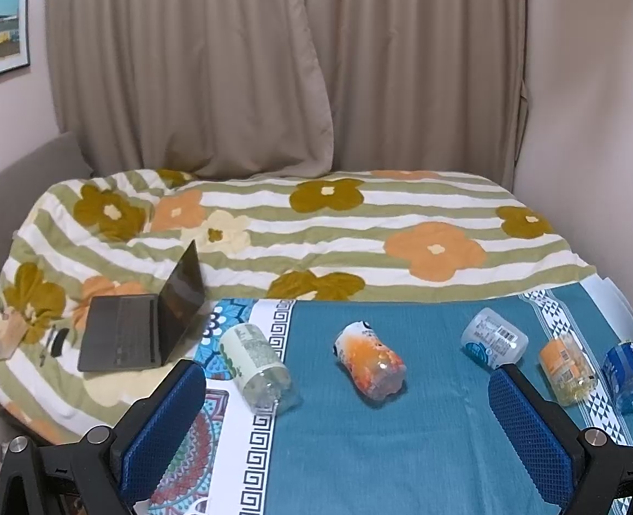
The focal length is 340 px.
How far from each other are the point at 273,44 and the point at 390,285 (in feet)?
3.424

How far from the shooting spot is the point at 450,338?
1.447 ft

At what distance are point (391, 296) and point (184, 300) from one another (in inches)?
19.91

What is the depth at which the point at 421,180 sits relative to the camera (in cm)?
127.5

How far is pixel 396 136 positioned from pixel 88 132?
1496 mm

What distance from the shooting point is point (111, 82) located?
3.810ft

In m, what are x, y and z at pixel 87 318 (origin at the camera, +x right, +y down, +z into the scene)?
(-0.615, 0.153, 0.733)

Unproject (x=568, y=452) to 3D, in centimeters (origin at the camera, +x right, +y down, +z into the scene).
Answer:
(5.9, 4.7, 5.3)

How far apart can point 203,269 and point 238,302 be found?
43.1 cm

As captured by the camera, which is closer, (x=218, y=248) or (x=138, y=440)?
(x=138, y=440)

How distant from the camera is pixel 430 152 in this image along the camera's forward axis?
1.488 metres

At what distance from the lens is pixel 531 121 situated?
119.5 cm

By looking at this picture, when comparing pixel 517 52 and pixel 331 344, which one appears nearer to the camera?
pixel 331 344

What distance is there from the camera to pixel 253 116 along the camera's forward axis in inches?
53.45

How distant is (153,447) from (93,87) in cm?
170.3

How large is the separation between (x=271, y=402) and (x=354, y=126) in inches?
51.91

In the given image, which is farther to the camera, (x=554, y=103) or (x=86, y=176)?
(x=86, y=176)

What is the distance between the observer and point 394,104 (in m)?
1.364

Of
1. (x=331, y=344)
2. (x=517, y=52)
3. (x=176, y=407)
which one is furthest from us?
(x=517, y=52)

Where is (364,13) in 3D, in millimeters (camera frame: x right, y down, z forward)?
(170, -1004, 1110)

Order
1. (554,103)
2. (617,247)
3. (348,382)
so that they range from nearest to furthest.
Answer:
(348,382) → (617,247) → (554,103)

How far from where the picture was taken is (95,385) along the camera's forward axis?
599 millimetres

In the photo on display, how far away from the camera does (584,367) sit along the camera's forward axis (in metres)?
0.296
